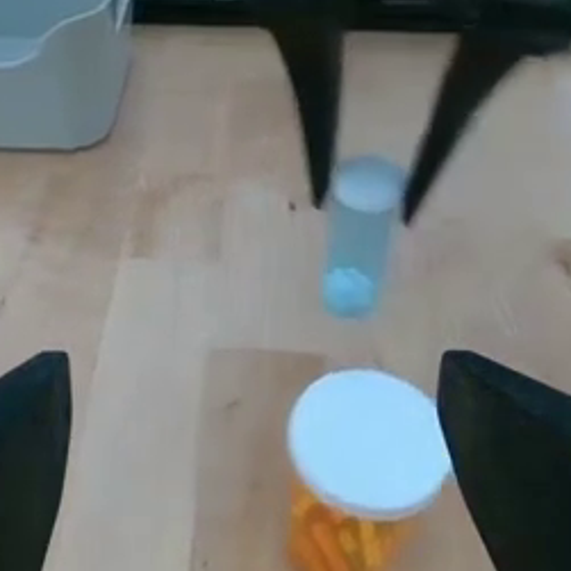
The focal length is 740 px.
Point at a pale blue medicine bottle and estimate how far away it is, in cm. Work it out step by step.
Location: (360, 235)
Opposite edges: (327, 231), (390, 241)
Size in the image = √((390 − 327)² + (241 − 231)²) = 64 px
Real size ≈ 2.2 cm
Depth = focal length × real size / size in the image = 740 × 2.2 / 64 = 25.4 cm
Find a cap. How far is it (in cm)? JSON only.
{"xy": [371, 185], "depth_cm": 25.3}
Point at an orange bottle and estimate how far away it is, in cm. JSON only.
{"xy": [362, 492], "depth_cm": 19.2}
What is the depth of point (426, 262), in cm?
34.3
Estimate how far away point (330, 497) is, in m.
0.193
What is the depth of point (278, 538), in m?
0.250
